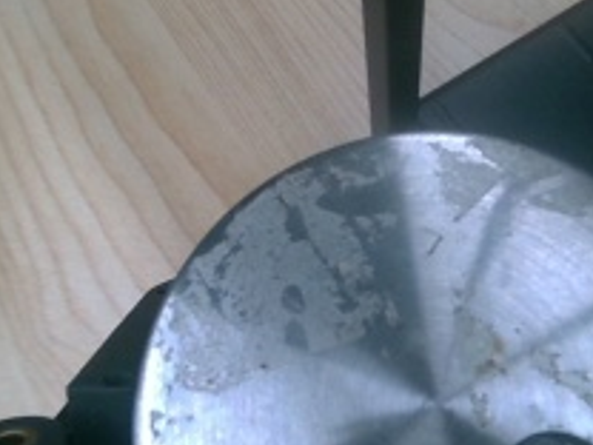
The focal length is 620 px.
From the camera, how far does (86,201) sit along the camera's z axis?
244 mm

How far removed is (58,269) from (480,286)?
19.7cm

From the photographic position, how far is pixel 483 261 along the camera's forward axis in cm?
7.1

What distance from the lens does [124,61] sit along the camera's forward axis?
268mm

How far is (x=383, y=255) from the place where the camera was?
0.073 m

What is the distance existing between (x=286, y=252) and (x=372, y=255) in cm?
1.0

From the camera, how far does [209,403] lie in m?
0.068

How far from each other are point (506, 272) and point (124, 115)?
8.47 inches

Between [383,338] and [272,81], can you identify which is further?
[272,81]

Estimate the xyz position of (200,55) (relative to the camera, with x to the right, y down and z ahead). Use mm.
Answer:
(-39, -68, 265)

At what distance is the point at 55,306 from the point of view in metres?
0.229

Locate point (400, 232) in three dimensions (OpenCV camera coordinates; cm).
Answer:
(1.3, 0.1, 7.3)

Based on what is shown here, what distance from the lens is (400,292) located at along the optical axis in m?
0.071

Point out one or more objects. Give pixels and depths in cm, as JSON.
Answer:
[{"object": "metal-lidded jar", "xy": [446, 369], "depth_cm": 6.7}]

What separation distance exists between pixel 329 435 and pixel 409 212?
2.8 cm

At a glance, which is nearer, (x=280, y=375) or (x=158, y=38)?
(x=280, y=375)

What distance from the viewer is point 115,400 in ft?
0.249

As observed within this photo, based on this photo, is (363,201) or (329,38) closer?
(363,201)
